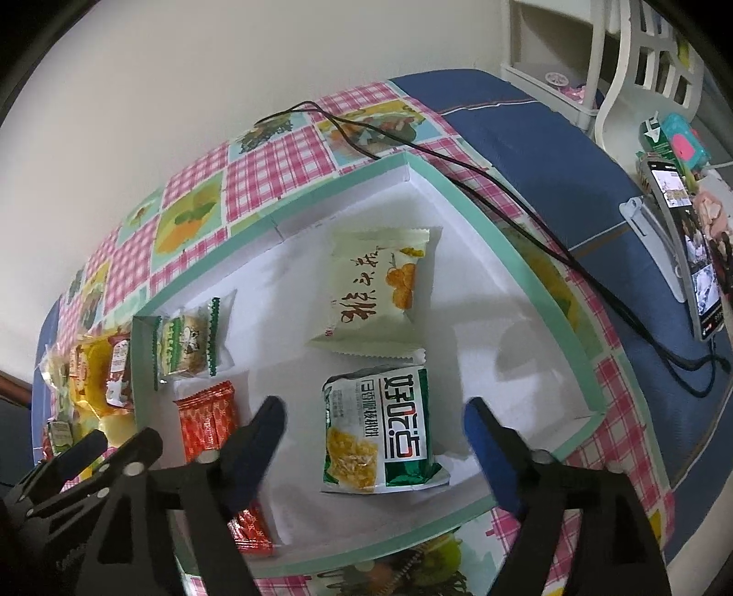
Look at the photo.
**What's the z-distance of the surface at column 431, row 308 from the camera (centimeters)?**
17.2

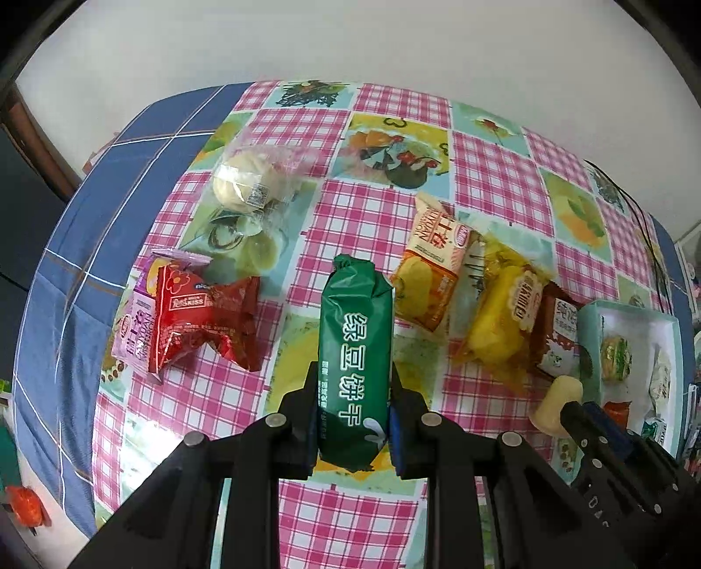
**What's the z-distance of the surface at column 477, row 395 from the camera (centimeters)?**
17.4

